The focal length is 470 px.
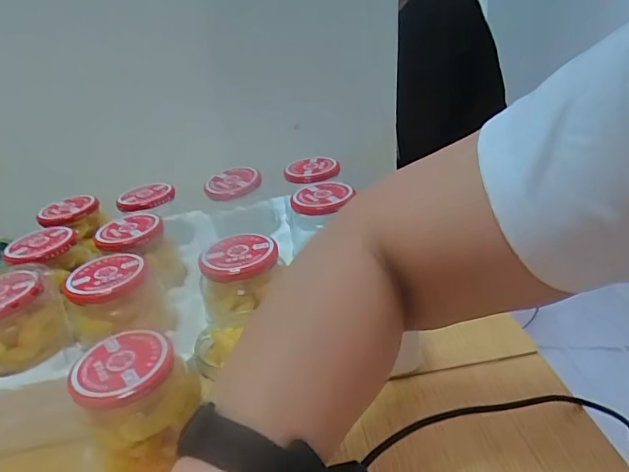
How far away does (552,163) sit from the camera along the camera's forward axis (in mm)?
221

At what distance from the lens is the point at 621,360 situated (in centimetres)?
43.3

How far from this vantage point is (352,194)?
521 mm

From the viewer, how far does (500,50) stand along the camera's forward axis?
882 millimetres

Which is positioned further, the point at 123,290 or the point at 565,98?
the point at 123,290

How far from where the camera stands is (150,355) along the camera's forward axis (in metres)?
0.338

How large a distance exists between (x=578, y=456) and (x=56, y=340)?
0.444m

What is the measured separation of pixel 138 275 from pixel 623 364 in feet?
1.464

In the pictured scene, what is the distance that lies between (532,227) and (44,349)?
0.416m

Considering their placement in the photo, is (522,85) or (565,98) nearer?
(565,98)

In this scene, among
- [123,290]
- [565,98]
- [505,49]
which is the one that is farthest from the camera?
[505,49]

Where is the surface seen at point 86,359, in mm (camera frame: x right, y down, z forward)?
(-165, 90, 342)

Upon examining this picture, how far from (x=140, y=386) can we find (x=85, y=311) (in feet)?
0.423

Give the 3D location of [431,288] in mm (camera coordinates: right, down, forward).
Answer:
(68, 30, 273)

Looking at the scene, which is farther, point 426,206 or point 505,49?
point 505,49

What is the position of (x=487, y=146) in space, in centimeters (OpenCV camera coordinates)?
(8.9, -4.6, 24.1)

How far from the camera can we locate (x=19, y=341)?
40.8 cm

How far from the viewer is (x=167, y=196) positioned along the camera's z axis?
583mm

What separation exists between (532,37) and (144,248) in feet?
2.563

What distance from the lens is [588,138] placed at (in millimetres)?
213

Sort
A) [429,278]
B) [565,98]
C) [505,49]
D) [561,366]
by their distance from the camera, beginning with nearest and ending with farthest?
[565,98]
[429,278]
[561,366]
[505,49]

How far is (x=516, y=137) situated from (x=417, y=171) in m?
0.071

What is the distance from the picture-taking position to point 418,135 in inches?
33.63
